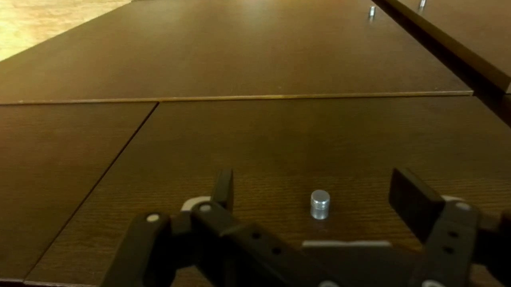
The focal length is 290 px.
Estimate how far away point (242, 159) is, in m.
0.248
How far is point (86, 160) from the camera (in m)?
0.266
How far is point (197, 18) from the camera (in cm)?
68.4
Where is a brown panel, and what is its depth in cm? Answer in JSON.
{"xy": [240, 52], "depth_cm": 46.6}
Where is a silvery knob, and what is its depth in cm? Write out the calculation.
Location: (320, 203)
Edges: (320, 189), (320, 220)
Apparent size = 220 - 189 = 31 px
Actual size ≈ 2.0 cm
Distance = focal length * actual size / apparent size = 290 * 2.0 / 31 = 18.7 cm
